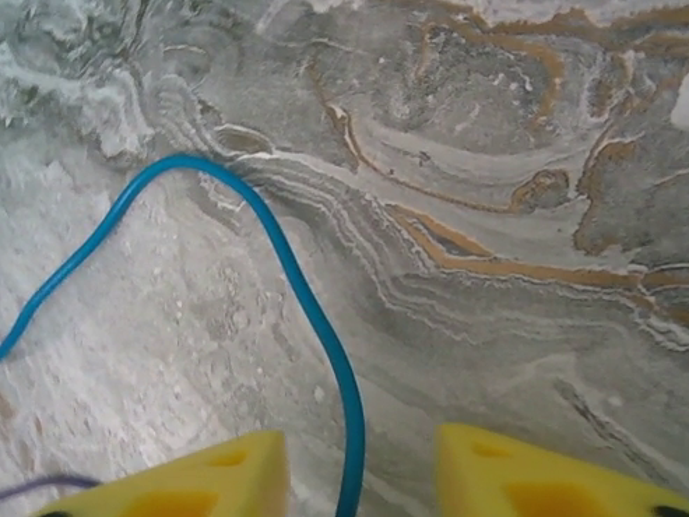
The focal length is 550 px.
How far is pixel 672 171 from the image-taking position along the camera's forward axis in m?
0.082

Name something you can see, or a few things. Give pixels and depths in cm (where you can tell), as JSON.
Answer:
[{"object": "blue cable", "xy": [352, 428]}, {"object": "worktop", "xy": [562, 162], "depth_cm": 8.9}]

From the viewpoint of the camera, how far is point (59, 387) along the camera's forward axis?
0.145 meters

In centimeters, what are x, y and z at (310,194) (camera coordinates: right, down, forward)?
(-0.7, -1.3, 11.2)

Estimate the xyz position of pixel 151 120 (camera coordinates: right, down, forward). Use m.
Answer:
(-0.048, -0.034, 0.134)

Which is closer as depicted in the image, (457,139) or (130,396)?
(457,139)

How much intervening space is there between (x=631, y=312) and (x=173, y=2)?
123 mm

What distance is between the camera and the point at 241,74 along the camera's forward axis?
0.400 feet

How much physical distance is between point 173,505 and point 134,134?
0.095 m

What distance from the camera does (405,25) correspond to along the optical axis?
10.4 centimetres

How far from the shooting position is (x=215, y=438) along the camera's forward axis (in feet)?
0.393

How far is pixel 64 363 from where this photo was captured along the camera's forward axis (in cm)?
14.4

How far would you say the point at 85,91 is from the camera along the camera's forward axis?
0.480ft

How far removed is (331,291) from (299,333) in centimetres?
1.1

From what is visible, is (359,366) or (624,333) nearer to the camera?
(624,333)

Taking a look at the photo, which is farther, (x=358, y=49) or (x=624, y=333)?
(x=358, y=49)

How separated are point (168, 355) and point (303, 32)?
0.258 ft

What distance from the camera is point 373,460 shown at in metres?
0.102
